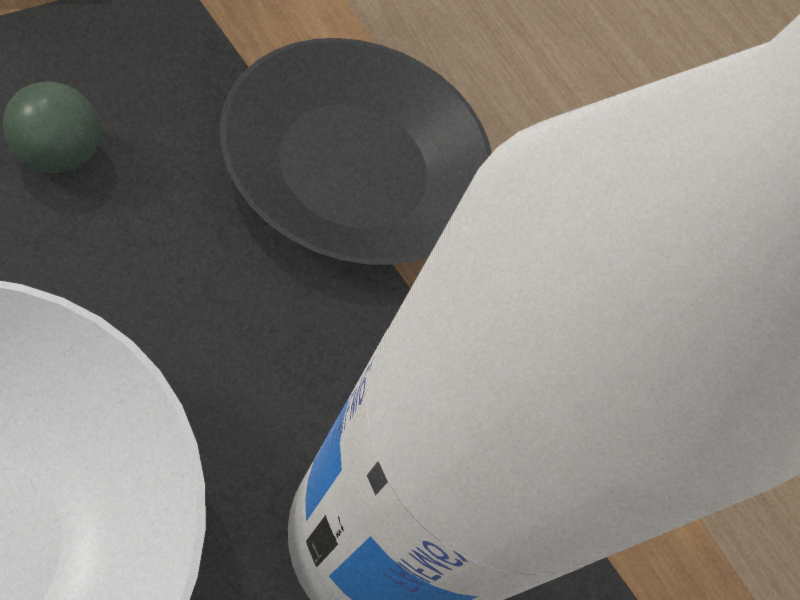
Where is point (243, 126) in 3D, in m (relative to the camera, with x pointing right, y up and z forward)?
(-0.081, 0.090, 0.428)

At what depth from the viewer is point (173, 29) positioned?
0.467 metres

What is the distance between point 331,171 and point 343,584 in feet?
0.746

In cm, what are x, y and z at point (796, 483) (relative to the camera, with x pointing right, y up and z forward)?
(59.3, -27.5, 123.6)

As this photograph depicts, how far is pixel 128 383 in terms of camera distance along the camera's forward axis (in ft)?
1.067

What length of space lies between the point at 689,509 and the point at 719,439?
0.87 inches

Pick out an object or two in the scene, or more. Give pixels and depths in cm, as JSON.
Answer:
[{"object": "ball", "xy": [51, 127], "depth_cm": 37.3}]

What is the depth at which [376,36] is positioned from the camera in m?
1.441

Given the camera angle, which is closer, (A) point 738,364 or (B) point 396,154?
(A) point 738,364

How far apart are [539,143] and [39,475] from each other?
26.9cm

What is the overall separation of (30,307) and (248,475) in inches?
4.51

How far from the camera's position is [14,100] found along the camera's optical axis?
1.236 ft

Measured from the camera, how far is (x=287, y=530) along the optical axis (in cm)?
35.5

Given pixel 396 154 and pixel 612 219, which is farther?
pixel 396 154

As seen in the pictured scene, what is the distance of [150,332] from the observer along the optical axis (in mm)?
381

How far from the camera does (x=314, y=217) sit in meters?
0.426

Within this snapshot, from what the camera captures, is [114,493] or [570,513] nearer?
[570,513]

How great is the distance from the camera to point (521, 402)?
0.481 feet
